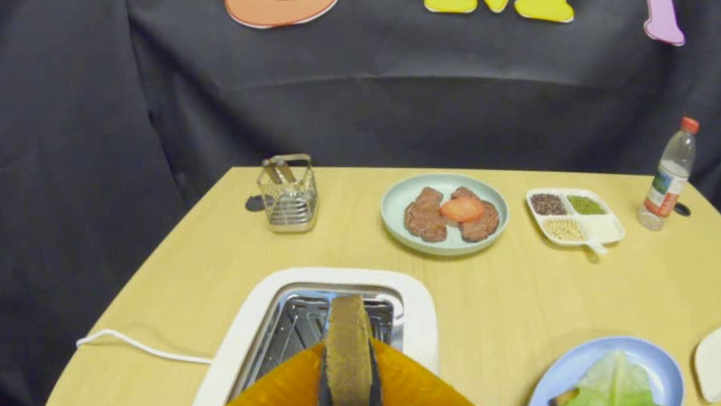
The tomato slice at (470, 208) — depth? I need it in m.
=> 0.477 meters
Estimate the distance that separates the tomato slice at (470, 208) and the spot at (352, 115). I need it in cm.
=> 37.1 centimeters
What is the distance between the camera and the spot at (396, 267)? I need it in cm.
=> 41.6 centimeters
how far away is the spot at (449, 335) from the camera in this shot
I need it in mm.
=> 314 millimeters
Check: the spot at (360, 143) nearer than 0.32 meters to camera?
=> No
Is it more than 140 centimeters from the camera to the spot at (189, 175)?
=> No
